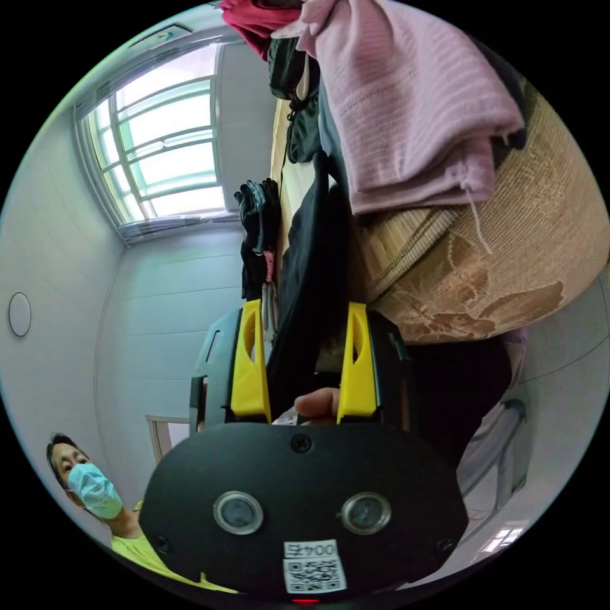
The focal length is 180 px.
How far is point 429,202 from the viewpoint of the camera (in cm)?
8.1

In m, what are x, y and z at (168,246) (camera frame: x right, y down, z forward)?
(-2.423, -1.076, 2.442)

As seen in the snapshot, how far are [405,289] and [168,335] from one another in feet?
8.779

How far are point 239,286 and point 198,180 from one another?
6.098 ft

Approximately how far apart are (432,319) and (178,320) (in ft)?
8.779

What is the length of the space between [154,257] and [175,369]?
199.3 cm

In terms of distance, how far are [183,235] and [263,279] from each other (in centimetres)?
248.8

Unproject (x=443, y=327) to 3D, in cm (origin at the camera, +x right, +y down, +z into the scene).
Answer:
(14.0, 1.9, 14.7)

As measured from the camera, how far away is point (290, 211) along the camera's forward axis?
605 mm

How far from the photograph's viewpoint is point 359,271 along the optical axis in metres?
0.192

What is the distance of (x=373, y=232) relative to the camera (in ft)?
0.515

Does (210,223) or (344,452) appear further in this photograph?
(210,223)

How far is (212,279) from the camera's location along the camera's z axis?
2391 millimetres

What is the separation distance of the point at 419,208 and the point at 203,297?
8.698ft

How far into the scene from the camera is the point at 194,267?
7.884ft

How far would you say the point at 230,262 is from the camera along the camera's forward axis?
2552mm

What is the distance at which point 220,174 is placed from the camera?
193.4 cm

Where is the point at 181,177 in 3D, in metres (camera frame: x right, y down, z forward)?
(-1.932, -2.019, 1.878)

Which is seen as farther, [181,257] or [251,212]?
[181,257]

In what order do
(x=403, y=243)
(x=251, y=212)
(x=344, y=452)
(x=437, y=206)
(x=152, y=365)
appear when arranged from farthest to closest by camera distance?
1. (x=152, y=365)
2. (x=251, y=212)
3. (x=403, y=243)
4. (x=437, y=206)
5. (x=344, y=452)

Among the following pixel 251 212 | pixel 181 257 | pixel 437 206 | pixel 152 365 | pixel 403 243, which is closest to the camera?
pixel 437 206

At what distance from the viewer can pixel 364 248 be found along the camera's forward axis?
17.7cm

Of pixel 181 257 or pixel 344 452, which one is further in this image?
pixel 181 257
